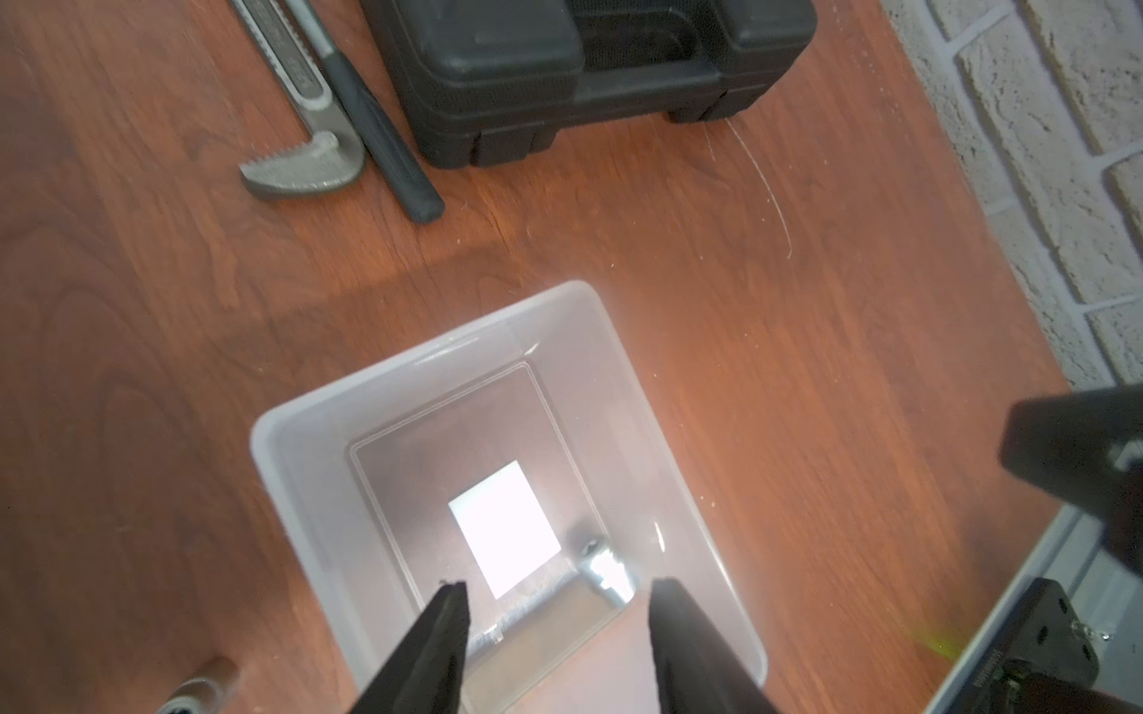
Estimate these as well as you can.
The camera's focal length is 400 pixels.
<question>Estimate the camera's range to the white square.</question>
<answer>18.7 cm</answer>
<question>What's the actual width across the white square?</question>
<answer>3.7 cm</answer>
